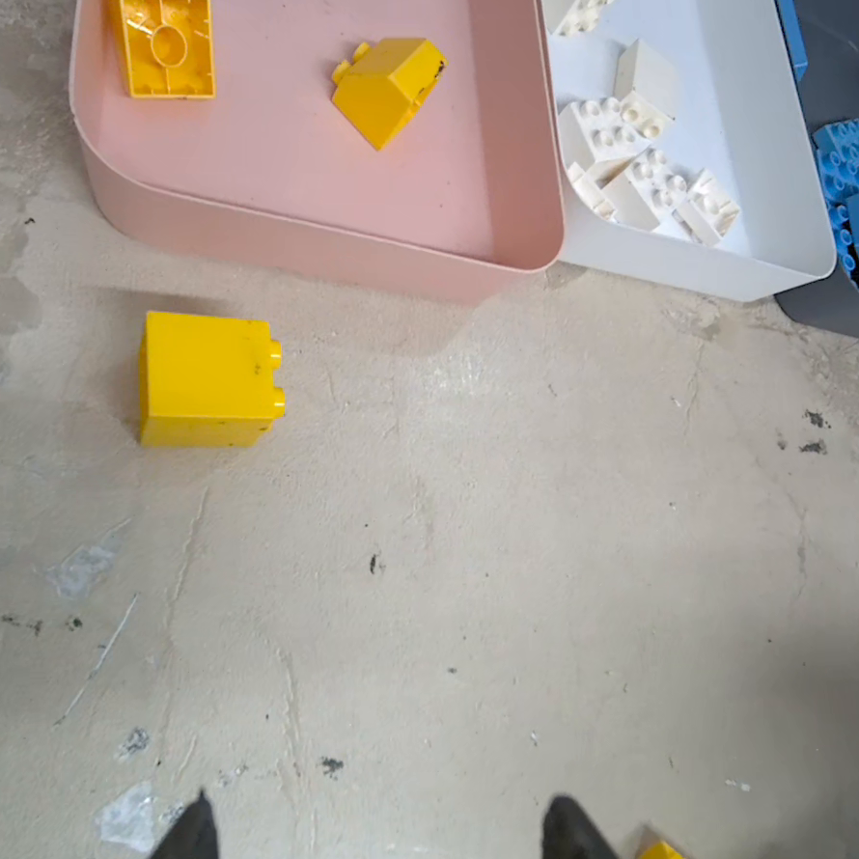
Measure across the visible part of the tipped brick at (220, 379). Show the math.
Real size ≈ 4.0 cm
Edges: (140, 379), (274, 379)
Size in the image = 274 − 140 = 134 px
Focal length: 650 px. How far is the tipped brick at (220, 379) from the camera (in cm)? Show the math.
Distance = focal length × real size / size in the image = 650 × 4.0 / 134 = 19.4 cm
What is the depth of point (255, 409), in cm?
20.4
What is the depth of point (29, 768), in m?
0.184
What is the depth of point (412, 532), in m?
0.251
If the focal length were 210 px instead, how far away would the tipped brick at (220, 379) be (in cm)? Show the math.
Distance = focal length × real size / size in the image = 210 × 4.0 / 134 = 6.3 cm
